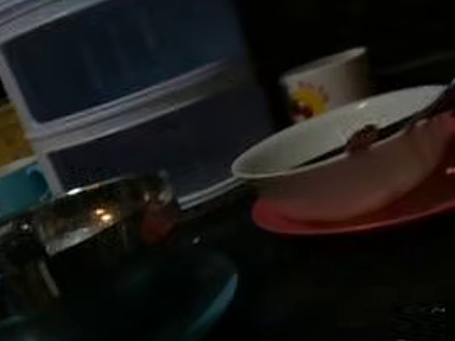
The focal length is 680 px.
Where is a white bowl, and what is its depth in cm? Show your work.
Position in the image: (347, 186)
Edge pixels: (259, 191), (448, 128)
Size in pixels = √((448 - 259)² + (191 - 128)²) = 199 px
Real size ≈ 12.1 cm
Depth = focal length · real size / size in pixels = 680 · 12.1 / 199 = 41.3 cm
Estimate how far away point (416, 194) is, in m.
0.431
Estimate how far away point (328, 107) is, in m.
0.614
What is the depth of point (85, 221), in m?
0.435
